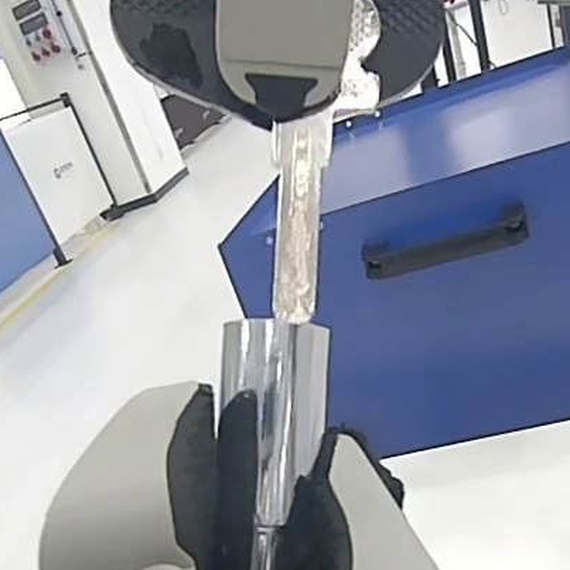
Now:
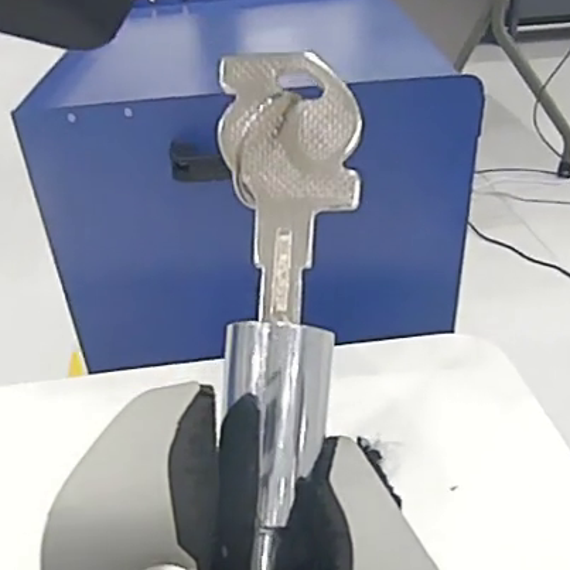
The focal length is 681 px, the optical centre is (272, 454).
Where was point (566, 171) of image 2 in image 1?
out of view
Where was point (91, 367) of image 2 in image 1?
hidden
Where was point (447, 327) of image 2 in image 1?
out of view
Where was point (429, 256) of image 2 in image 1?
out of view
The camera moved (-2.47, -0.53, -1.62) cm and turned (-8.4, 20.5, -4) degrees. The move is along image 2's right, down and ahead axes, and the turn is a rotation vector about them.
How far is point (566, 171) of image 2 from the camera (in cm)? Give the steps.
Same point in image 1: out of view, so can't triangulate
Depth ≈ 242.3 cm
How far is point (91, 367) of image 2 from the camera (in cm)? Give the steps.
Same point in image 1: hidden, so can't triangulate
Depth ≈ 73.6 cm
